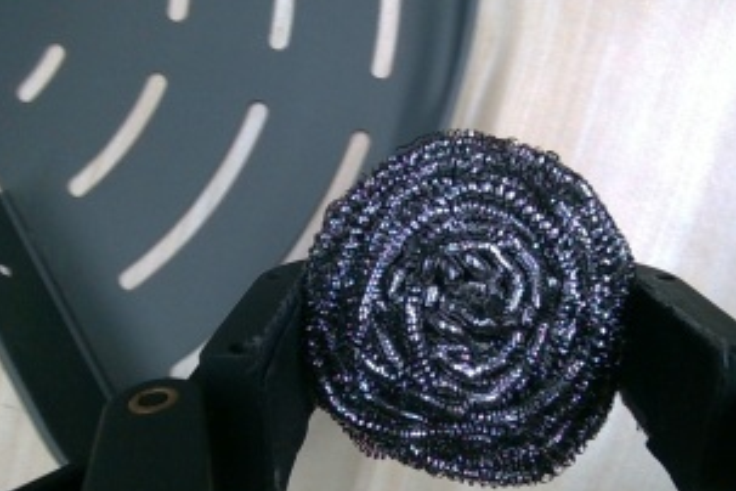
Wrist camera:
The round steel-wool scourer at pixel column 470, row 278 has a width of 53 mm.
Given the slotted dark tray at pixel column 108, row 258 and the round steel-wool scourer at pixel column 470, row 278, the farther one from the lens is the slotted dark tray.
